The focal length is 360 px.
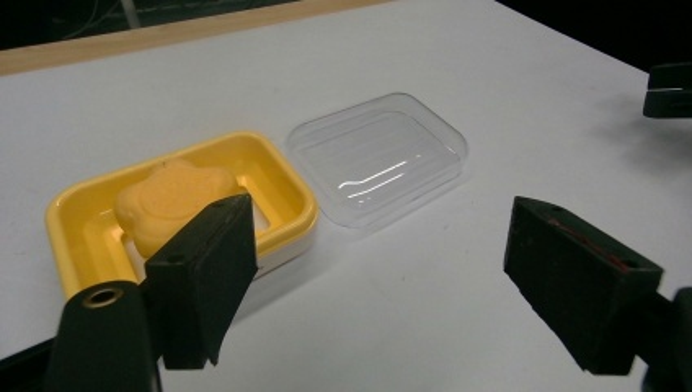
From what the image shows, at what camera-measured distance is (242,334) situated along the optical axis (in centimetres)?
18.9

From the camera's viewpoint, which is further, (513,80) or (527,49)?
(527,49)

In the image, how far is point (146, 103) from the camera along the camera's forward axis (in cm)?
30.4

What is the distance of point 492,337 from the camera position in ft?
0.66

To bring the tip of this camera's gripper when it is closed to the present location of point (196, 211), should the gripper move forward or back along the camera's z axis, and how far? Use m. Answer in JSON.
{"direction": "forward", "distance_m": 0.067}

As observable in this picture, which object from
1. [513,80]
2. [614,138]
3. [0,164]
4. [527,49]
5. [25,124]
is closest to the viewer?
[0,164]

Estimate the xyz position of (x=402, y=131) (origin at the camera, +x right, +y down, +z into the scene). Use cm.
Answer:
(5.0, -5.8, 31.6)

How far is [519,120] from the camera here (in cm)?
34.6

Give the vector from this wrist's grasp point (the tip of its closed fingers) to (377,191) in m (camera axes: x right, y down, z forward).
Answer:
(0.014, -0.011, 0.152)

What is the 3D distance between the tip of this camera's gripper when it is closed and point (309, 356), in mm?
109

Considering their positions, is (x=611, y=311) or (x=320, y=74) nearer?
(x=611, y=311)

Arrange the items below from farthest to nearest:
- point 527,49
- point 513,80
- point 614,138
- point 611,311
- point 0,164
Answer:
point 527,49
point 513,80
point 614,138
point 0,164
point 611,311

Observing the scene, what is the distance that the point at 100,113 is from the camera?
0.950 ft

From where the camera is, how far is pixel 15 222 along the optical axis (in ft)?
0.71

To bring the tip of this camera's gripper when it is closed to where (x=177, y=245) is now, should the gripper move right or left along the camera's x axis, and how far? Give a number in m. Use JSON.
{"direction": "left", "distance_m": 0.043}

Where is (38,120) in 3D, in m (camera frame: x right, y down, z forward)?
(-0.242, -0.060, 0.277)

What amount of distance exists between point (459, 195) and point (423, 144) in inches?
2.34

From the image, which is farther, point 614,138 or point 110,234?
point 614,138

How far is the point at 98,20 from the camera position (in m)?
1.25

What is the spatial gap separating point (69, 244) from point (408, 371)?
0.18m

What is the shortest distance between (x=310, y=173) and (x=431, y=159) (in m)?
0.10

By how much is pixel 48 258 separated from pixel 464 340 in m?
0.24

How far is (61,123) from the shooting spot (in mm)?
278

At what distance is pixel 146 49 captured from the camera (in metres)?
0.36

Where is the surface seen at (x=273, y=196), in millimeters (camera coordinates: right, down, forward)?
(-48, 0, 235)

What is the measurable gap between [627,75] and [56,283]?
595 mm

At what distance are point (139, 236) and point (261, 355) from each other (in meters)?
0.09
